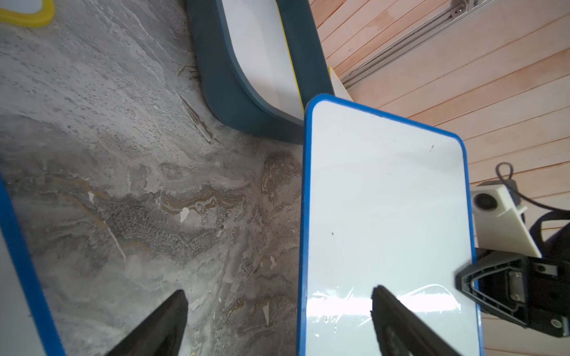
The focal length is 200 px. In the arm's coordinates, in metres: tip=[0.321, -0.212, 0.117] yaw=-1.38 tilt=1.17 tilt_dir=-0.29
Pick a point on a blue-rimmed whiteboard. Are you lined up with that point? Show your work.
Blue-rimmed whiteboard: pixel (386, 229)
Going straight down, the gripper lands at: (182, 295)
Error right in the picture ≈ 0.112 m
Error up in the picture ≈ 0.048 m
Picture right, in the arm's axes = (cos(yaw), sin(yaw)) = (cos(-1.38), sin(-1.38)) = (0.190, -0.982)
Picture up, in the arm's axes = (-sin(yaw), cos(yaw)) = (0.982, 0.190)
Move = error right × picture right + error up × picture up = 0.112 × (0.190, -0.982) + 0.048 × (0.982, 0.190) = (0.068, -0.101) m
New position = tip + move = (0.321, -0.212) + (0.068, -0.101) = (0.389, -0.313) m
Distance to move = √(0.068² + (-0.101)²) = 0.122 m
Lined up (within 0.02 m)? 0.122 ≥ 0.02, so no
